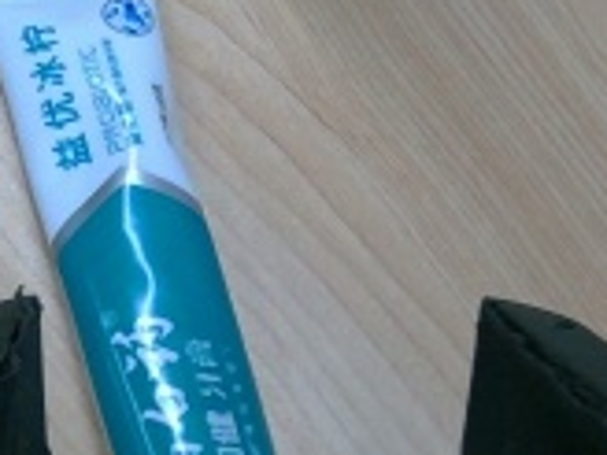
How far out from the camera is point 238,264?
193 mm

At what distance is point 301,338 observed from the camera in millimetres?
192

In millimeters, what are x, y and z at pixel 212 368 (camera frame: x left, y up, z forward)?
(19, -29, 162)

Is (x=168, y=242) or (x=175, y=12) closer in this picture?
(x=168, y=242)

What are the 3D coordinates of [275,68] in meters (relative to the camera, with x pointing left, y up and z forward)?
(0.008, 0.041, 0.213)

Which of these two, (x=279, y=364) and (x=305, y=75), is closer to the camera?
(x=279, y=364)

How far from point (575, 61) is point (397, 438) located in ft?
0.38

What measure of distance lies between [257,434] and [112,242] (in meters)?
0.05

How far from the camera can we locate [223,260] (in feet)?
0.63

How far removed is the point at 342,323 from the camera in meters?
0.20

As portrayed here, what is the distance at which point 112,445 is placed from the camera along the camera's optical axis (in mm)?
157

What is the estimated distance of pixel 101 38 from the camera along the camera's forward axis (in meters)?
0.19

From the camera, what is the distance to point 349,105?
0.21m

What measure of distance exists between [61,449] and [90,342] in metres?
0.03

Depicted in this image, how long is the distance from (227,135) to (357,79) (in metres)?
0.04

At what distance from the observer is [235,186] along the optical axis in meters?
0.20

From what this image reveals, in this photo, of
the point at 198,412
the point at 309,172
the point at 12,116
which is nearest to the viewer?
the point at 198,412
